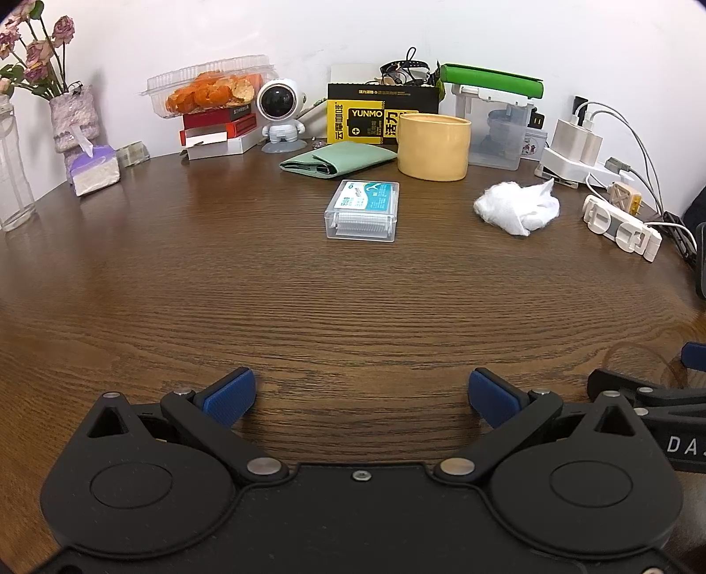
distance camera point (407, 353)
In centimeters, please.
About 16.9 centimeters

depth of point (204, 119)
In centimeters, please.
About 47.7 centimeters

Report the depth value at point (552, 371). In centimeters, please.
About 15.5 centimeters

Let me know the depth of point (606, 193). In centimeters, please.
About 39.8 centimeters

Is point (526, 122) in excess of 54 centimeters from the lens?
Nope

